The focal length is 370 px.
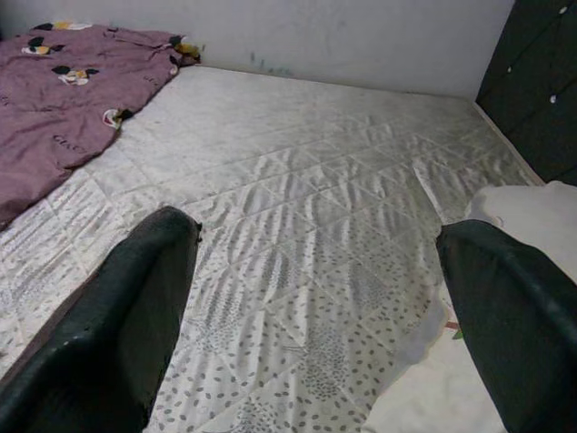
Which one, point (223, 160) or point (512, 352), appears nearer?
point (512, 352)

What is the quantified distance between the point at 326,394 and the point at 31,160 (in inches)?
29.66

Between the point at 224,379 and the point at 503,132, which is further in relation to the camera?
the point at 503,132

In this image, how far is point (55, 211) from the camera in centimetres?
69.3

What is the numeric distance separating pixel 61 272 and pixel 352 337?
0.46m

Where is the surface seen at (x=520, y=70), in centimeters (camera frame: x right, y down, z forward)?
(68.4, -43.1, 109.3)

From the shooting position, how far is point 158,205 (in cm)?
73.3

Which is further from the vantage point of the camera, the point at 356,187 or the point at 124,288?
the point at 356,187

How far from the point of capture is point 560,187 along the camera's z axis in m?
0.67

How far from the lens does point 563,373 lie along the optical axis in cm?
6.1

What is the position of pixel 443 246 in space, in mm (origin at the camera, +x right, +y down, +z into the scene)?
(43, 8, 103)

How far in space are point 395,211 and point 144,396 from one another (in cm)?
76.6

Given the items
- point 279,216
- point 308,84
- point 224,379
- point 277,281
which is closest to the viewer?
point 224,379

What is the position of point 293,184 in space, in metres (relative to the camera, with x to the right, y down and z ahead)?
(0.010, -0.071, 0.833)

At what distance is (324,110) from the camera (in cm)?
117.3

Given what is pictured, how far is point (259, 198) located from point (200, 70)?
2.651ft

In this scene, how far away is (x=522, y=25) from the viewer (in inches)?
43.61

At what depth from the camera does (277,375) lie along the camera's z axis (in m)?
0.48

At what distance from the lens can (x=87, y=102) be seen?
3.327 feet

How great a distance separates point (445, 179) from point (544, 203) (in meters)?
0.33

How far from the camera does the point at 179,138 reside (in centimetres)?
94.7

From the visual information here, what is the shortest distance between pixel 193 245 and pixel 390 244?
65.1 centimetres

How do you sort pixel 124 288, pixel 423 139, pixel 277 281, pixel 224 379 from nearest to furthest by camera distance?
pixel 124 288 → pixel 224 379 → pixel 277 281 → pixel 423 139
